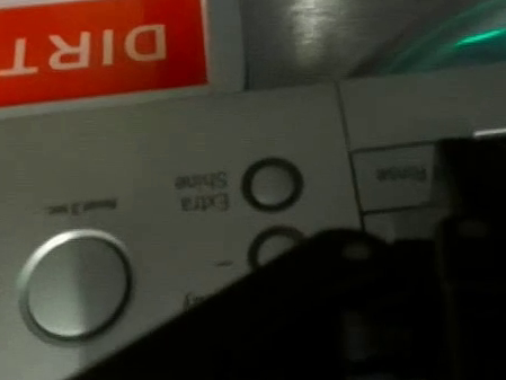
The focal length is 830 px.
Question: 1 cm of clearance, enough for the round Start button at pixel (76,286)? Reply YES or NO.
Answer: NO

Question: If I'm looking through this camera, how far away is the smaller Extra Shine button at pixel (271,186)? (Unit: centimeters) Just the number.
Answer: 17.8

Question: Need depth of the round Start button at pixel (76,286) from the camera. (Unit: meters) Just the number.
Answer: 0.167

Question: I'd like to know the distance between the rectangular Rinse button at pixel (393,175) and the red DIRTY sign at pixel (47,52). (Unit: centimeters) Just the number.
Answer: 9.6

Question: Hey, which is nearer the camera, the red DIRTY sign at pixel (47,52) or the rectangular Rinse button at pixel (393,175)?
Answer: rectangular Rinse button

